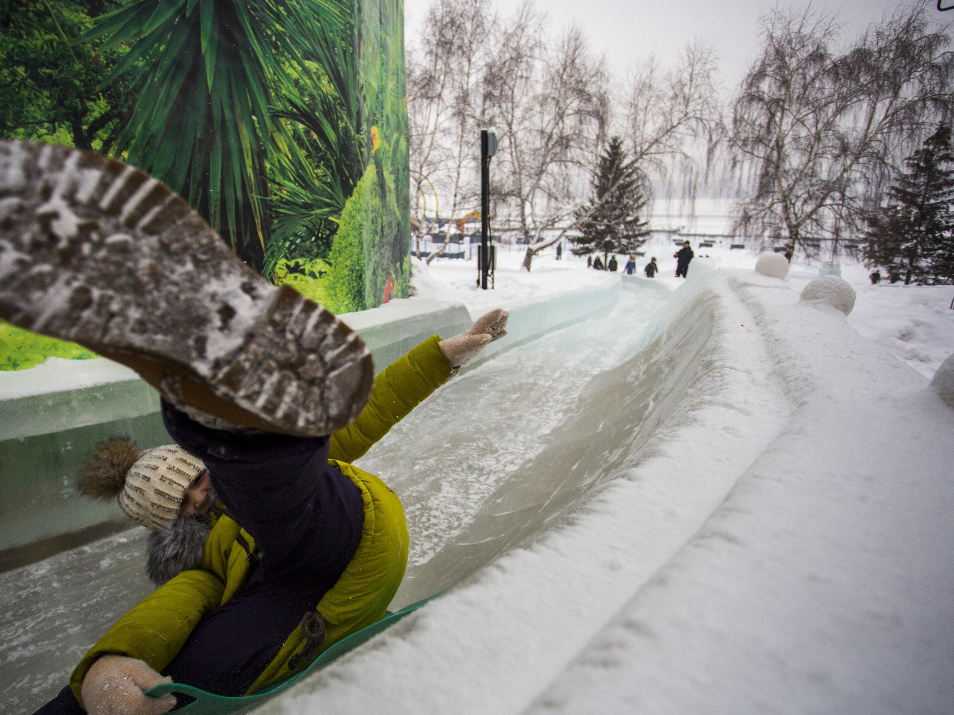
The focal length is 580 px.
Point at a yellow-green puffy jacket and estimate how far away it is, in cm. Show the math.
Location: (234, 548)
Opposite edges: (80, 701), (449, 374)
Span in the image = √((449 - 80)² + (701 - 374)²) = 493 px
Real span ≈ 92.1 cm
Depth = focal length · real span / span in the image = 580 · 92.1 / 493 = 108.4 cm
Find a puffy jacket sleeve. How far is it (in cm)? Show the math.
Location: (156, 624)
Opposite edges: (69, 686), (220, 579)
Span in the image = √((220 - 69)² + (686 - 579)²) = 185 px
Real span ≈ 32.0 cm
Depth = focal length · real span / span in the image = 580 · 32.0 / 185 = 100.3 cm
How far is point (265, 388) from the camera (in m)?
0.662
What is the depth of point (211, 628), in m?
1.029
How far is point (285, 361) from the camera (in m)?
0.683
